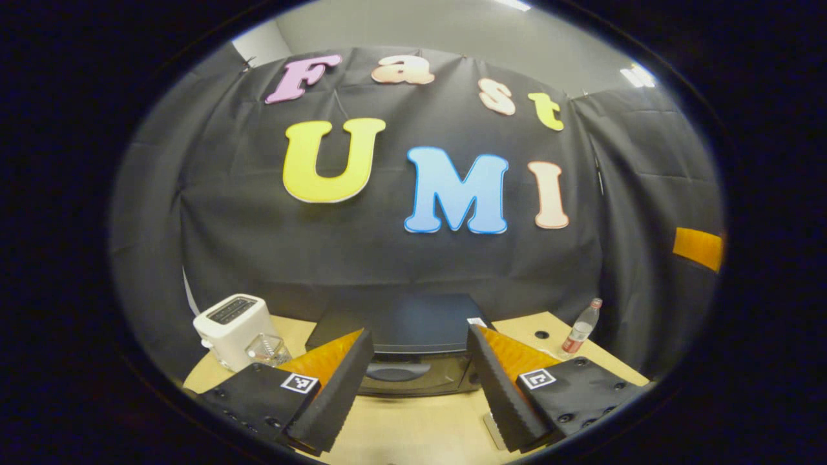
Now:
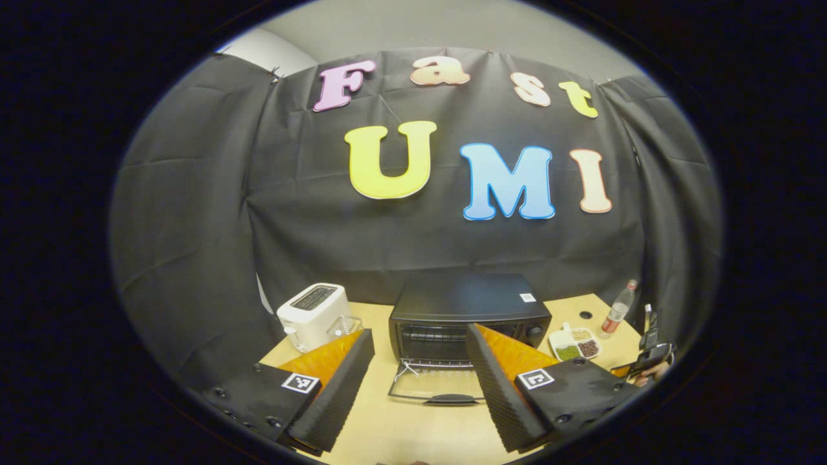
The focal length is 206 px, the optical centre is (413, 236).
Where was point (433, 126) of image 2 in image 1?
[381, 125]
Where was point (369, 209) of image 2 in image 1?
[301, 213]
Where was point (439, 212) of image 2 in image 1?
[377, 222]
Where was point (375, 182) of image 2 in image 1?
[308, 183]
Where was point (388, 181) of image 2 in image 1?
[322, 183]
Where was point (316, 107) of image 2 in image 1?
[268, 99]
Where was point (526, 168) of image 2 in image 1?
[479, 178]
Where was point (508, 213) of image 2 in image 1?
[455, 226]
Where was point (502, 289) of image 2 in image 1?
[446, 308]
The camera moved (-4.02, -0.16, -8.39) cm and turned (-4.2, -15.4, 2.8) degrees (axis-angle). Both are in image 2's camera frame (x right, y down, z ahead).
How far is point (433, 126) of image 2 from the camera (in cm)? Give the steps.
Same point in image 1: (381, 125)
Lens distortion: too large to triangulate
Depth by eye ≈ 64.9 cm
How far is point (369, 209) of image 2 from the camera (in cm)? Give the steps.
Same point in image 1: (301, 213)
Lens distortion: too large to triangulate
Depth by eye ≈ 72.7 cm
